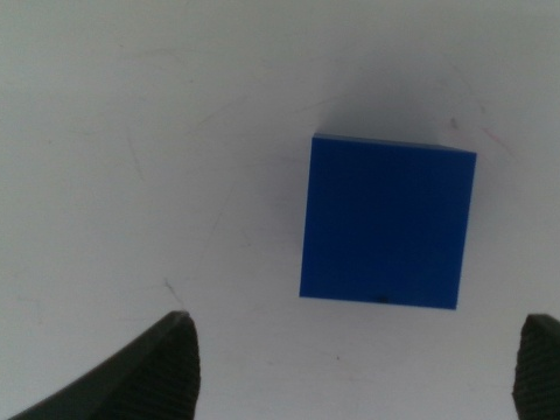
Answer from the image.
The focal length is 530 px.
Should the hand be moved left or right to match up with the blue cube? right
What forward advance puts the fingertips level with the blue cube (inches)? 2.1in
